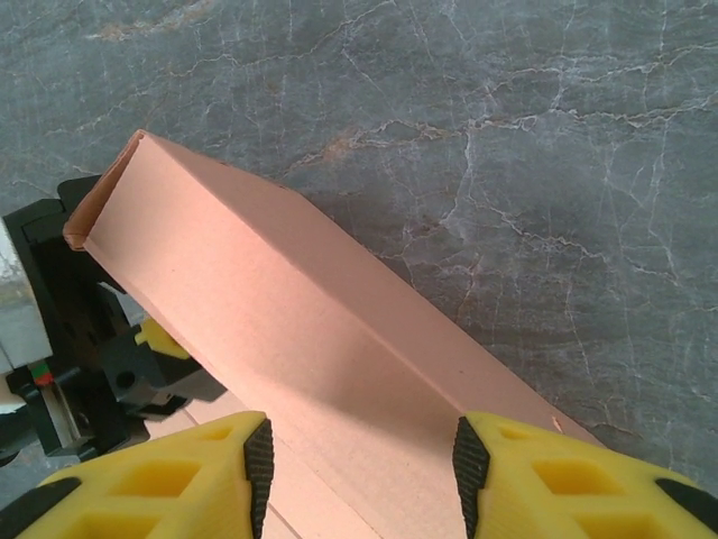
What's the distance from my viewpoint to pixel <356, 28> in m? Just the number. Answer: 0.200
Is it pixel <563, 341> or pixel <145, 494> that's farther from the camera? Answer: pixel <563, 341>
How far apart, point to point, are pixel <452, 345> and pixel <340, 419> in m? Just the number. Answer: 0.060
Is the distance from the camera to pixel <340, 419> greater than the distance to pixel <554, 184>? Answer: no
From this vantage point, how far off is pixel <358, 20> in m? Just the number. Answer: 0.199
